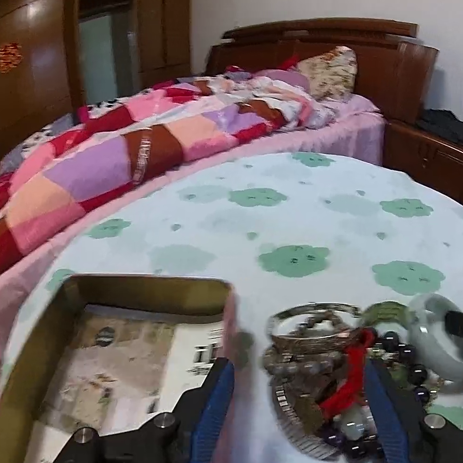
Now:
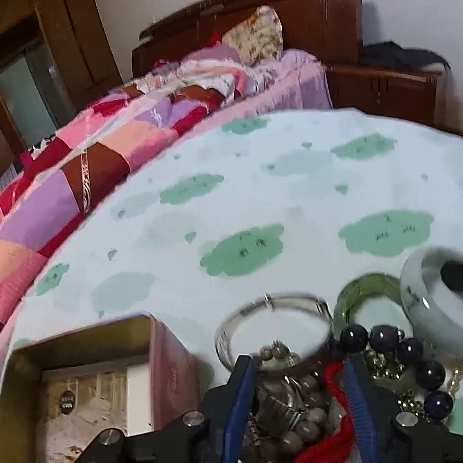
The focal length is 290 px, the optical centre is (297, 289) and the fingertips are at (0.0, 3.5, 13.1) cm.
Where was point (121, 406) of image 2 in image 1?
[163, 352]
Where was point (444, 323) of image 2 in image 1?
[437, 350]
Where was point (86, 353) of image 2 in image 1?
[144, 299]
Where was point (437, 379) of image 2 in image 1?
[422, 376]
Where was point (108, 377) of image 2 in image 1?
[156, 326]
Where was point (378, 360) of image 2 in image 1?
[384, 357]
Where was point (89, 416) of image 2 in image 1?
[127, 353]
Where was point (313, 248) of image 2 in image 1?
[350, 273]
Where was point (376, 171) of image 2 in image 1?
[410, 229]
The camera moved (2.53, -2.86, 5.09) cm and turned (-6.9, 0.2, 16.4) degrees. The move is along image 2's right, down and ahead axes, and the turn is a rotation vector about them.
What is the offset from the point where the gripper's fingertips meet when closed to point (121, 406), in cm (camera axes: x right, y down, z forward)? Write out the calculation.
In image 1: (163, 352)
Lens distortion: too large to triangulate
Depth ≈ 14.7 cm
Right of the camera ≈ -11.1 cm
Down from the camera ≈ 7.4 cm
From the fingertips = (right, down, depth) - fingertips = (-11.1, 7.4, 14.7) - (0.0, 3.5, 13.1) = (-11.1, 3.9, 1.6) cm
Is that point where the fingertips would close? no
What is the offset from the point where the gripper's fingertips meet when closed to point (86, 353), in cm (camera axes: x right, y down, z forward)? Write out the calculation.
In image 1: (144, 299)
Lens distortion: too large to triangulate
Depth ≈ 15.4 cm
Right of the camera ≈ -14.3 cm
Down from the camera ≈ 4.4 cm
From the fingertips = (right, down, depth) - fingertips = (-14.3, 4.4, 15.4) - (0.0, 3.5, 13.1) = (-14.3, 0.9, 2.3) cm
Is that point where the fingertips would close? no
